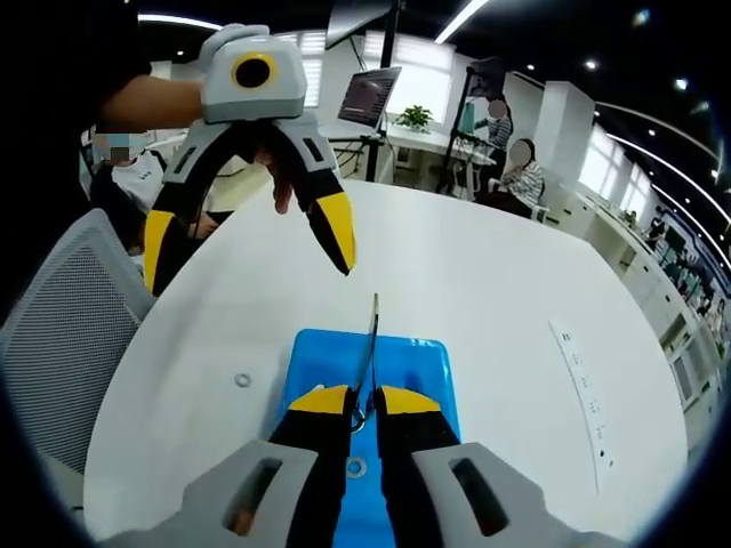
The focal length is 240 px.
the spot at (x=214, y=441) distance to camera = 5.4 inches
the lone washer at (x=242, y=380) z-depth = 7.4 inches
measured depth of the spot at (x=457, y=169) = 81.5 inches
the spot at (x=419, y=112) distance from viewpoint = 95.2 inches
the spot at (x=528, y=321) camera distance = 11.7 inches
